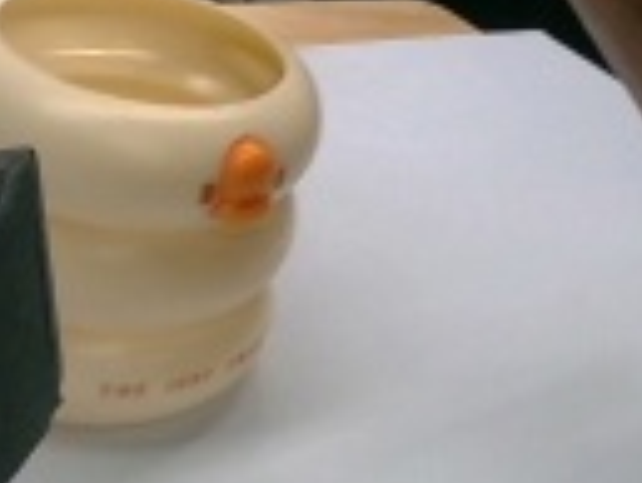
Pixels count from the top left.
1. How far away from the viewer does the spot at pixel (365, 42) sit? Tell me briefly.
59.2 cm, roughly.
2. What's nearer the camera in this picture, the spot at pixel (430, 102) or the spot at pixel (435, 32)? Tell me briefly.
The spot at pixel (430, 102) is the nearer one.
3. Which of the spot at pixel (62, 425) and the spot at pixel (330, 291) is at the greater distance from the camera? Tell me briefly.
The spot at pixel (330, 291), I'd say.
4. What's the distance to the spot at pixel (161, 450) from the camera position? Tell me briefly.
Around 30.9 cm.
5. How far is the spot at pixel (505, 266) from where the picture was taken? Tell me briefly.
That's 43.0 cm.
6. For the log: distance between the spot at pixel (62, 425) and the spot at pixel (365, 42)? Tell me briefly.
I'd say 33.8 cm.
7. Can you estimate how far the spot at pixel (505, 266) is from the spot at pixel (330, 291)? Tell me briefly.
Straight line: 8.0 cm.
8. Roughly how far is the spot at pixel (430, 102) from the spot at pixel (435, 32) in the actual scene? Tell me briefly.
I get 13.8 cm.
